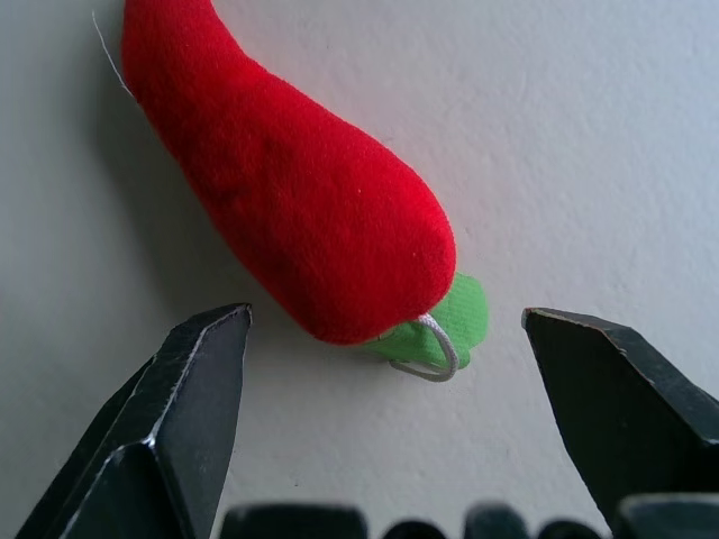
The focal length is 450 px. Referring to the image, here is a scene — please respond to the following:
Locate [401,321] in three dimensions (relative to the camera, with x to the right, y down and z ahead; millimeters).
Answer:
(12, 13, 111)

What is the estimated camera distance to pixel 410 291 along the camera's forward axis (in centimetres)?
10.4

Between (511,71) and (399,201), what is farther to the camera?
(511,71)

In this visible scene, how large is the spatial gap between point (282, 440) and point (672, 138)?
0.167 metres

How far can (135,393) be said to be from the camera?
65 millimetres

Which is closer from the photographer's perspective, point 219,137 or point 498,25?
point 219,137

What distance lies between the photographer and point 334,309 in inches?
4.08

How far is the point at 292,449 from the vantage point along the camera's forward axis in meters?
0.142

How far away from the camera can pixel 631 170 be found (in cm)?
15.0

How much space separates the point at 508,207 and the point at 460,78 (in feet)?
0.153

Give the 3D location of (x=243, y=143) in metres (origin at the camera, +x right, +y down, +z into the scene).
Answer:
(-0.027, -0.032, 0.109)

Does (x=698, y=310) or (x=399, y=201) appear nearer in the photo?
(x=399, y=201)

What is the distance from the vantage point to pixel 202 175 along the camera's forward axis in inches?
4.48

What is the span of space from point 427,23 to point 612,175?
0.268ft

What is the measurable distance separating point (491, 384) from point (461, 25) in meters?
0.120

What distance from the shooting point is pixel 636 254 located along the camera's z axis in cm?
14.9

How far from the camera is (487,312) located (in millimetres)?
141

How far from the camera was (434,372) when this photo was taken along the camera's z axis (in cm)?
13.7

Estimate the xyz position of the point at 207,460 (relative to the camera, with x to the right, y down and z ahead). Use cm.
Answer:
(-2.4, 3.1, 7.1)

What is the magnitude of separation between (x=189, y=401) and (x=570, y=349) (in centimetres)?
7.0

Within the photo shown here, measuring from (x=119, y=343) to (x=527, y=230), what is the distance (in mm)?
139
